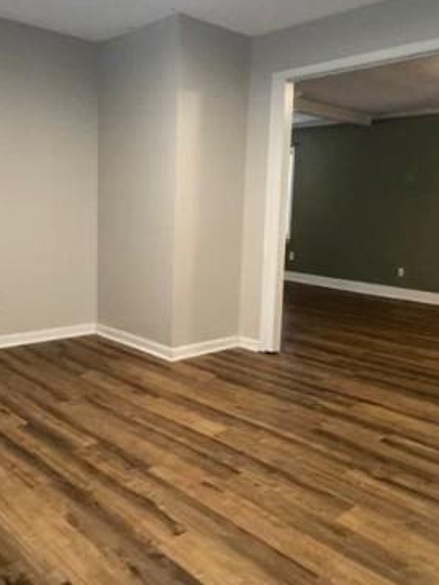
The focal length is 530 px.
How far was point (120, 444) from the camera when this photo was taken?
2668 millimetres

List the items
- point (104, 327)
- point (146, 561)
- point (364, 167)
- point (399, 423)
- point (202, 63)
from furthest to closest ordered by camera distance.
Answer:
point (364, 167)
point (104, 327)
point (202, 63)
point (399, 423)
point (146, 561)

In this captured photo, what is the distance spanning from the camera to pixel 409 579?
73.2 inches

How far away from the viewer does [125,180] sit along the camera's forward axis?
14.3 ft

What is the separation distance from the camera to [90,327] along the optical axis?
483 centimetres

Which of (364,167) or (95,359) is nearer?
(95,359)

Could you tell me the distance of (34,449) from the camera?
2.55m

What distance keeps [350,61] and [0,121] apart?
2630 millimetres

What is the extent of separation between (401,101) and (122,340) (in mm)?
4582

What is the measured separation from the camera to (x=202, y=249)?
4194 mm

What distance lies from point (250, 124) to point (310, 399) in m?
2.24

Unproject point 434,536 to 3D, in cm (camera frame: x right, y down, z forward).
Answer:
(80, 91, 212)

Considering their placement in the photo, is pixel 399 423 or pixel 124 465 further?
pixel 399 423

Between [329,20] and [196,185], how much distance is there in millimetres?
1497

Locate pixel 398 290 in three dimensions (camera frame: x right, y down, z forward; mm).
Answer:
(2419, -38, 7584)

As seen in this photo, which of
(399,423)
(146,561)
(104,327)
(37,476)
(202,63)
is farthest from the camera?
(104,327)

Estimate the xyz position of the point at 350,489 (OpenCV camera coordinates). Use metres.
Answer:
(0.55, 0.85, 2.40)

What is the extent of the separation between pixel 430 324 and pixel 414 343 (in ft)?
3.27

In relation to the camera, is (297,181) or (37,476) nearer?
(37,476)

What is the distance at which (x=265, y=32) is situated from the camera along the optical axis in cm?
418

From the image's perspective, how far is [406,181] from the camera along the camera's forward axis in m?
7.44

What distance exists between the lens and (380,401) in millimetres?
3543

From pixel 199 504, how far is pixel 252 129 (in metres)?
3.08
